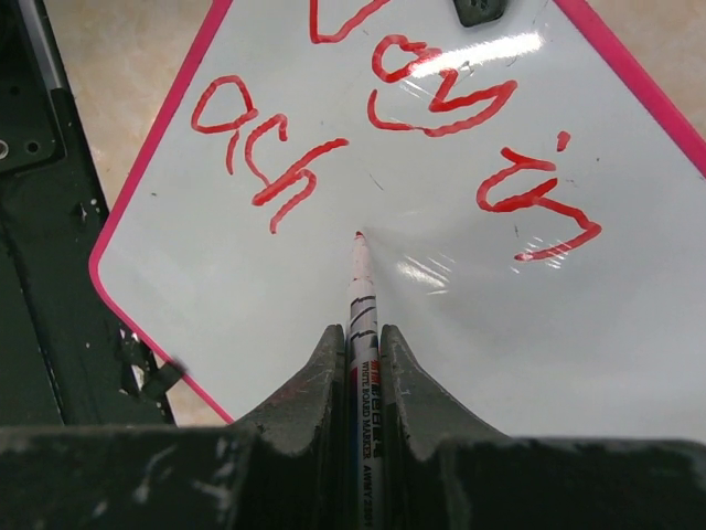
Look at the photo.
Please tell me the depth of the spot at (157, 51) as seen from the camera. 34.7 centimetres.
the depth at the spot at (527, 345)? 18.5 centimetres.
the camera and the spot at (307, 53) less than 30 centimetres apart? Yes.
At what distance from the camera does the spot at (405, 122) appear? 16.6 centimetres.
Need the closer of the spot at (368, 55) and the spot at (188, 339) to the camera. The spot at (368, 55).
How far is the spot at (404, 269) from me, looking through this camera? 19.4 centimetres.
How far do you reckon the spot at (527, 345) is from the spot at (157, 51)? 32.1 centimetres.
